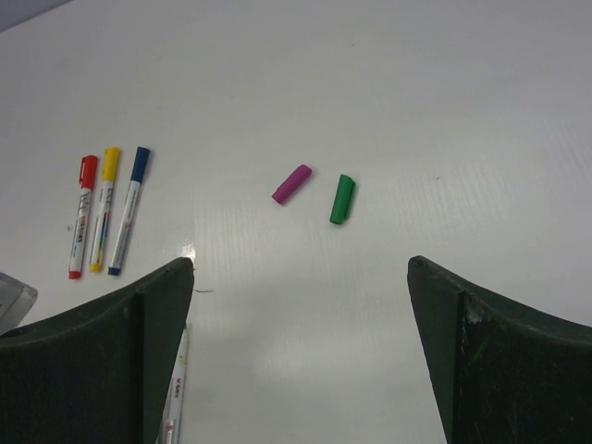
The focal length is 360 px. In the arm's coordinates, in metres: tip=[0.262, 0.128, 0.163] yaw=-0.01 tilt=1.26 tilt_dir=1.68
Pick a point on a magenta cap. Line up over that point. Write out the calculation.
Magenta cap: at (294, 180)
Spot straight below the gripper: (363, 308)
Offset right in the picture ~ -0.052 m
Offset up in the picture ~ 0.111 m
Picture right, in the arm's axes = (cos(yaw), sin(yaw)) = (cos(-0.01), sin(-0.01)) = (1.000, -0.010)
Picture up, in the arm's axes = (-sin(yaw), cos(yaw)) = (0.010, 1.000)
Move = offset right * picture right + offset up * picture up = -0.052 * (1.000, -0.010) + 0.111 * (0.010, 1.000) = (-0.051, 0.112) m
Target = tip + move = (0.262, 0.128) + (-0.051, 0.112) = (0.211, 0.240) m
Length of the move = sqrt((-0.051)**2 + 0.112**2) = 0.123 m
Lined up to begin with (within 0.02 m)? 0.123 >= 0.02, so no
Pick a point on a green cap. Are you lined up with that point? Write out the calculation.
Green cap: at (346, 189)
Spot straight below the gripper: (363, 308)
Offset right in the picture ~ -0.007 m
Offset up in the picture ~ 0.097 m
Picture right, in the arm's axes = (cos(yaw), sin(yaw)) = (cos(-0.01), sin(-0.01)) = (1.000, -0.010)
Picture up, in the arm's axes = (-sin(yaw), cos(yaw)) = (0.010, 1.000)
Move = offset right * picture right + offset up * picture up = -0.007 * (1.000, -0.010) + 0.097 * (0.010, 1.000) = (-0.006, 0.097) m
Target = tip + move = (0.262, 0.128) + (-0.006, 0.097) = (0.256, 0.225) m
Length of the move = sqrt((-0.006)**2 + 0.097**2) = 0.097 m
Lined up (within 0.02 m)? 0.097 >= 0.02, so no
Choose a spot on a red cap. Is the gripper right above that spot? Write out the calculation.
Red cap: at (89, 164)
Spot straight below the gripper: (363, 308)
Offset right in the picture ~ -0.297 m
Offset up in the picture ~ 0.169 m
Picture right, in the arm's axes = (cos(yaw), sin(yaw)) = (cos(-0.01), sin(-0.01)) = (1.000, -0.010)
Picture up, in the arm's axes = (-sin(yaw), cos(yaw)) = (0.010, 1.000)
Move = offset right * picture right + offset up * picture up = -0.297 * (1.000, -0.010) + 0.169 * (0.010, 1.000) = (-0.295, 0.172) m
Target = tip + move = (0.262, 0.128) + (-0.295, 0.172) = (-0.033, 0.300) m
Length of the move = sqrt((-0.295)**2 + 0.172**2) = 0.341 m
Lined up (within 0.02 m)? 0.341 >= 0.02, so no
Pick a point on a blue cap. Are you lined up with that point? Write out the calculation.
Blue cap: at (142, 153)
Spot straight below the gripper: (363, 308)
Offset right in the picture ~ -0.224 m
Offset up in the picture ~ 0.170 m
Picture right, in the arm's axes = (cos(yaw), sin(yaw)) = (cos(-0.01), sin(-0.01)) = (1.000, -0.010)
Picture up, in the arm's axes = (-sin(yaw), cos(yaw)) = (0.010, 1.000)
Move = offset right * picture right + offset up * picture up = -0.224 * (1.000, -0.010) + 0.170 * (0.010, 1.000) = (-0.222, 0.172) m
Target = tip + move = (0.262, 0.128) + (-0.222, 0.172) = (0.040, 0.300) m
Length of the move = sqrt((-0.222)**2 + 0.172**2) = 0.281 m
Lined up (within 0.02 m)? 0.281 >= 0.02, so no
